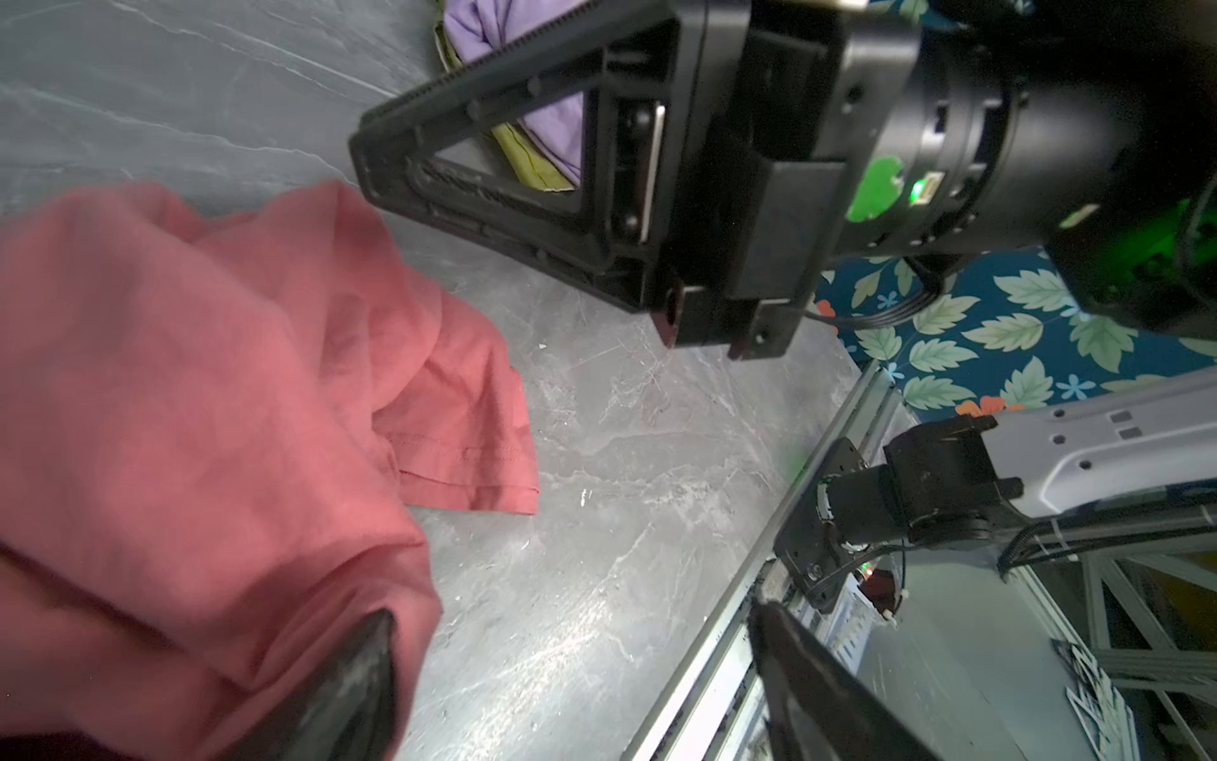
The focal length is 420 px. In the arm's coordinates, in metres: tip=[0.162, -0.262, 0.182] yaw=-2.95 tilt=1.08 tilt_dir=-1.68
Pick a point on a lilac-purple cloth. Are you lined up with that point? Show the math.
Lilac-purple cloth: pixel (483, 25)
Where the gripper would land if it went straight down: (419, 645)
Error right in the image ≈ -0.043 m (measured in the arm's xy plane; from this camera angle, the point appears right of the landing spot)
Error up in the image ≈ 0.432 m
Image right, in the arm's axes = (cos(yaw), sin(yaw)) = (cos(-2.95), sin(-2.95)) = (-0.982, -0.190)
Image up, in the arm's axes = (-sin(yaw), cos(yaw)) = (0.190, -0.982)
Move = error right × image right + error up × image up = -0.043 × (-0.982, -0.190) + 0.432 × (0.190, -0.982) = (0.124, -0.416) m
New position = tip + move = (0.162, -0.262) + (0.124, -0.416) = (0.286, -0.678) m
Length of the move = √(0.124² + (-0.416)²) = 0.434 m
Lined up (within 0.02 m)? 0.434 ≥ 0.02, so no
